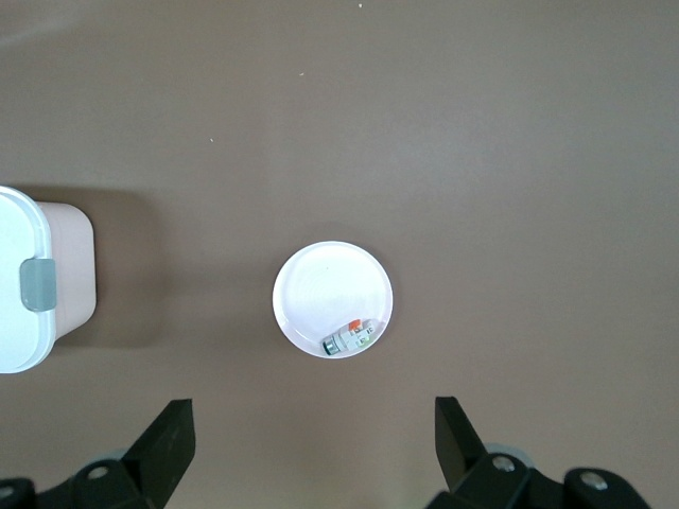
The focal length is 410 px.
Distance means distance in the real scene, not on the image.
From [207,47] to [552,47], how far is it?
0.506 m

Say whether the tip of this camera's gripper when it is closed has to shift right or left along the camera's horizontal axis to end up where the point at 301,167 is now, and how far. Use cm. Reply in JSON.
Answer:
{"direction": "left", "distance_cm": 5.0}

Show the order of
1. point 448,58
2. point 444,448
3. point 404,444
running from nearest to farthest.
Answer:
point 444,448, point 448,58, point 404,444

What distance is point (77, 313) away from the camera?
60.1 centimetres

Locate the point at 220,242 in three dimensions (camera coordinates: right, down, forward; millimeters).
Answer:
(-191, -22, 644)

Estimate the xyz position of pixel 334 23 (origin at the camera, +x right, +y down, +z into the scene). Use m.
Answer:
(-0.010, -0.340, 0.597)

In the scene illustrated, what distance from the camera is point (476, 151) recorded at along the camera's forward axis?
2.010 feet

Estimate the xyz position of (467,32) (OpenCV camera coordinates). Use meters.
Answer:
(0.182, -0.325, 0.592)

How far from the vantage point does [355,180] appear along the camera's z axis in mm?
625

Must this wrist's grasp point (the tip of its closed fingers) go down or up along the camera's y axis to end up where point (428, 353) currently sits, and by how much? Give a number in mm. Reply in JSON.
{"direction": "down", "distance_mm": 96}

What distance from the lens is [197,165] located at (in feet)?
2.067

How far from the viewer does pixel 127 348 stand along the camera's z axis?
672 mm

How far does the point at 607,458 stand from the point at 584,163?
0.480 meters

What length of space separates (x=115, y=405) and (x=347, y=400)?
1.284 ft

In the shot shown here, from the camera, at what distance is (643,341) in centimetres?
64.0

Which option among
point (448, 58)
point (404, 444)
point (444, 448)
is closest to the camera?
point (444, 448)

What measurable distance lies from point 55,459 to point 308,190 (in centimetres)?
63.6

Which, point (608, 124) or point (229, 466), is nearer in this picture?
point (608, 124)

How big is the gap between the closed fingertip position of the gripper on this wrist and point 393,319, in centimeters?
49.6

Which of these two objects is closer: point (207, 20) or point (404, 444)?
point (207, 20)

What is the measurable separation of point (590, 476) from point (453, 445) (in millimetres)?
37

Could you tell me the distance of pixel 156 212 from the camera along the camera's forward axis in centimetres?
64.2

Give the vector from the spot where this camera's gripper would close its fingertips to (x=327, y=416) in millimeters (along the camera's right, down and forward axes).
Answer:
(-13, 204, 511)

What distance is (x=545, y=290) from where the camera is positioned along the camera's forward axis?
0.635 m

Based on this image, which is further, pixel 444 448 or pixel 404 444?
pixel 404 444

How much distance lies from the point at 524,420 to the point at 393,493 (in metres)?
0.251

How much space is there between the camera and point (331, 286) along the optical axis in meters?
0.642
